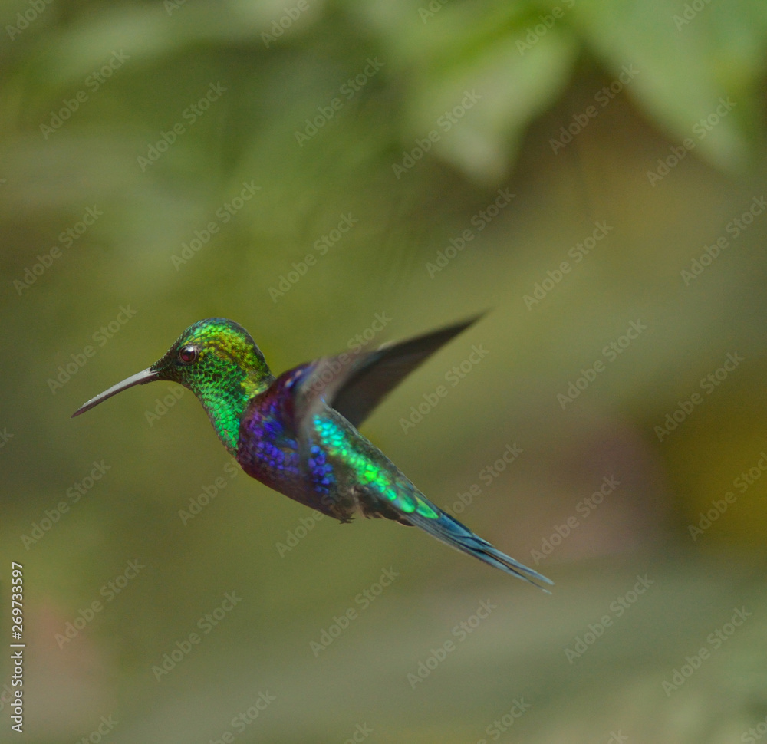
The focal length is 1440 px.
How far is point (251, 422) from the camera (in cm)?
28.3
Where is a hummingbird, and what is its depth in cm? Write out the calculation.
Location: (314, 427)
Edges: (172, 347), (548, 581)
Size in the image = sqrt((548 - 172)^2 + (581 - 347)^2) = 443 px
True size: about 8.8 cm
Distance from the camera = focal length * true size / size in the image = 1440 * 8.8 / 443 = 28.6 cm
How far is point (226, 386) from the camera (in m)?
0.29
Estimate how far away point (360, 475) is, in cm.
30.0
